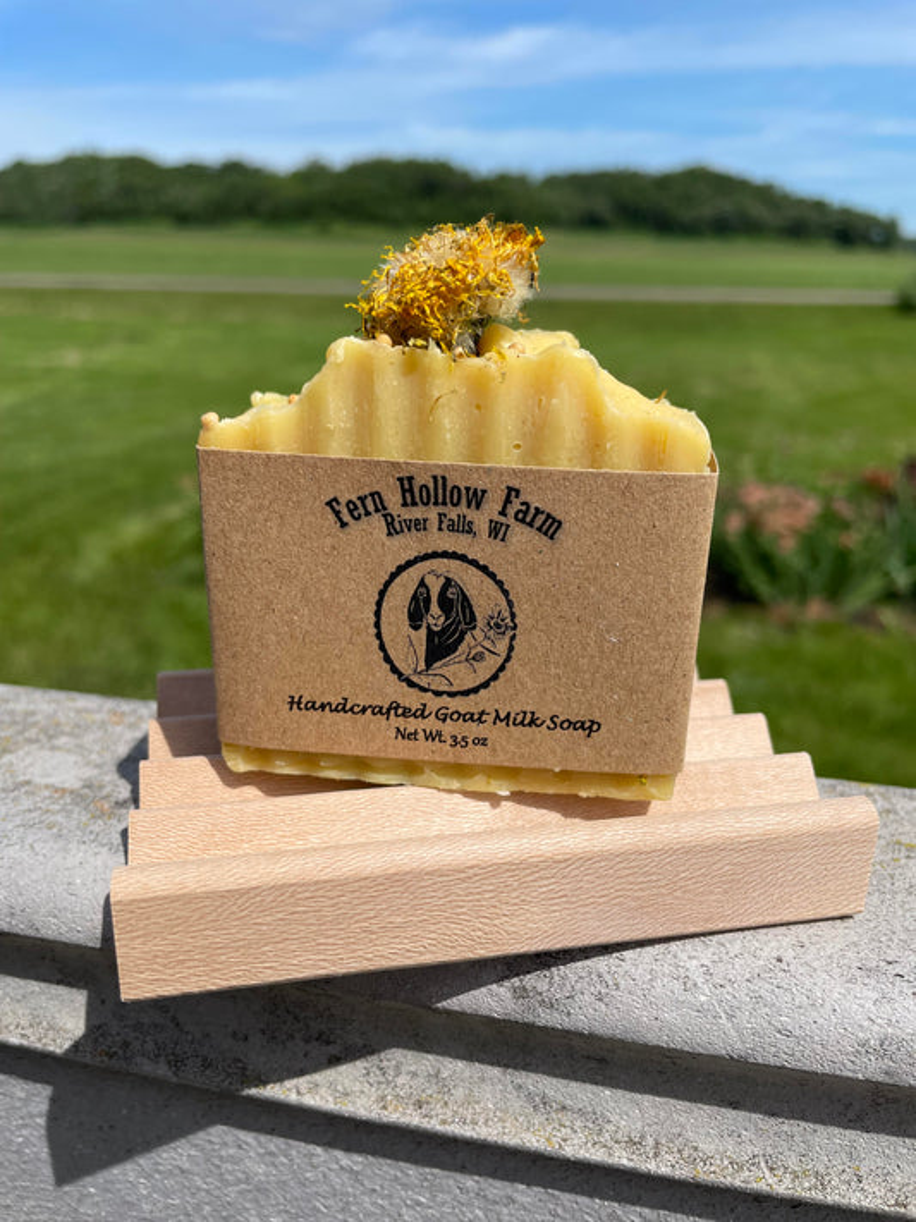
how wide the bar of soap at 468,427 is? I need it in m.
Answer:
around 0.078 metres
how long the dried dandelion flower at 451,286 in real life
I need it in m.
Answer:
around 0.030 metres
Before the grasp: does the circular logo emblem fit within a 0.01 metres grip aperture? True or false?
Answer:
false
Tell me how long the wooden soap dish is, end to end. I need it in m.
Answer:
around 0.120 metres
